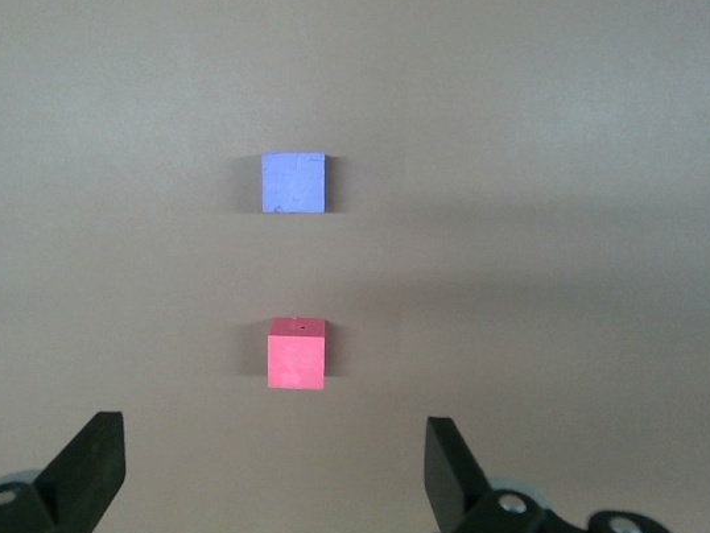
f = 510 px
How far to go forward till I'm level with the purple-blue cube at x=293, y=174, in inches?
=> ~13.8 inches
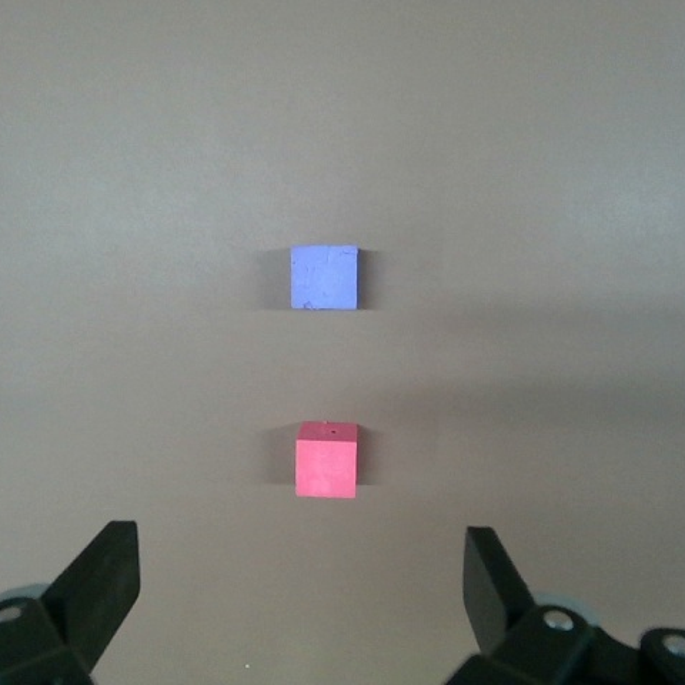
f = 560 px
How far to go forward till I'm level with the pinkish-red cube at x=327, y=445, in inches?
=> ~14.8 inches
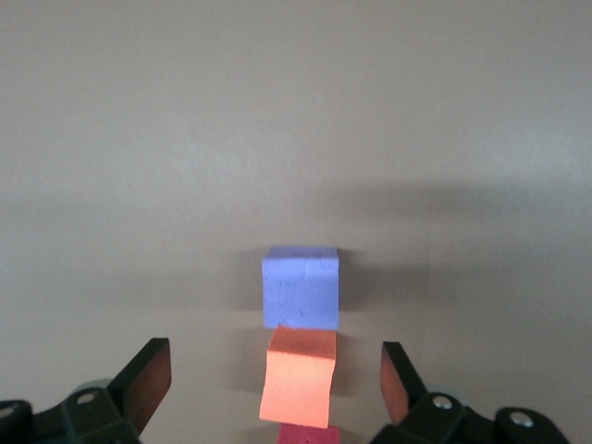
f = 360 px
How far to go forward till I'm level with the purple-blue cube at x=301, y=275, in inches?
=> ~5.0 inches
